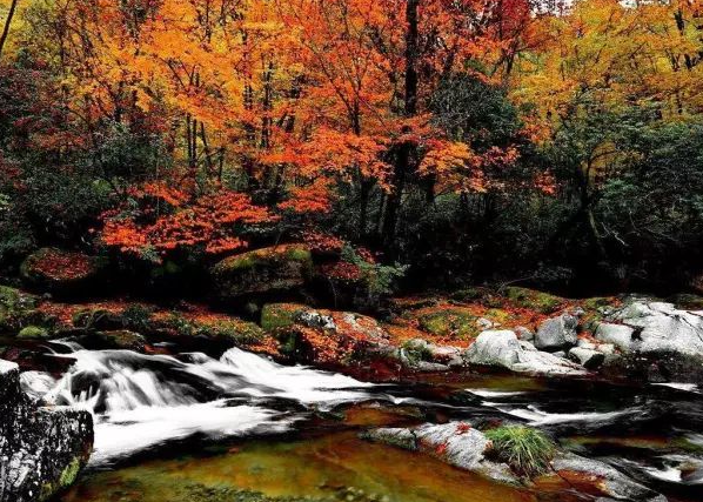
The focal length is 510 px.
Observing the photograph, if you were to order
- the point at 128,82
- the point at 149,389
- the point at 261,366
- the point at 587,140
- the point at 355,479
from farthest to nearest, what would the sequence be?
1. the point at 587,140
2. the point at 128,82
3. the point at 261,366
4. the point at 149,389
5. the point at 355,479

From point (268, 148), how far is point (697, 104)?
562 inches

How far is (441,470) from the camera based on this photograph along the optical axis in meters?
5.57

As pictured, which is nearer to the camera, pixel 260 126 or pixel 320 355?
pixel 320 355

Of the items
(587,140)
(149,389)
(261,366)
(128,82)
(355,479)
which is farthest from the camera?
(587,140)

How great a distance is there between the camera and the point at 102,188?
1444cm

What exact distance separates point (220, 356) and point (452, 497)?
736 cm

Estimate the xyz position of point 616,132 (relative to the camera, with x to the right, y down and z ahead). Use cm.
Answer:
(841, -377, 1628)

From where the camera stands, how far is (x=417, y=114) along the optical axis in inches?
613

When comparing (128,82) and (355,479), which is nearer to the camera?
(355,479)

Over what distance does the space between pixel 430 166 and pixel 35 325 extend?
11.3 meters

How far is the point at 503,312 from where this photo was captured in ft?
52.3

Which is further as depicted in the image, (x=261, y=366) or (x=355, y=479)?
(x=261, y=366)

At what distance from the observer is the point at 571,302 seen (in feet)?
53.7

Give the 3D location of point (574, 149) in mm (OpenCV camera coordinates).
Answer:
(7399, -3359, 17048)

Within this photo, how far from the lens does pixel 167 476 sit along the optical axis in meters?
5.47

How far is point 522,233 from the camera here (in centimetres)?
1959

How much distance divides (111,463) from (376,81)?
12.7m

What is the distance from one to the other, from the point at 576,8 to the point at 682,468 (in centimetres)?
1757

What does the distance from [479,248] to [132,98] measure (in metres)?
13.1

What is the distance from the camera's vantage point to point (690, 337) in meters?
12.3

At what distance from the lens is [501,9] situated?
1813cm

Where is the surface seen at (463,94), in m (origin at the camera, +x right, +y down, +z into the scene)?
(3.61, -5.03, 16.49)
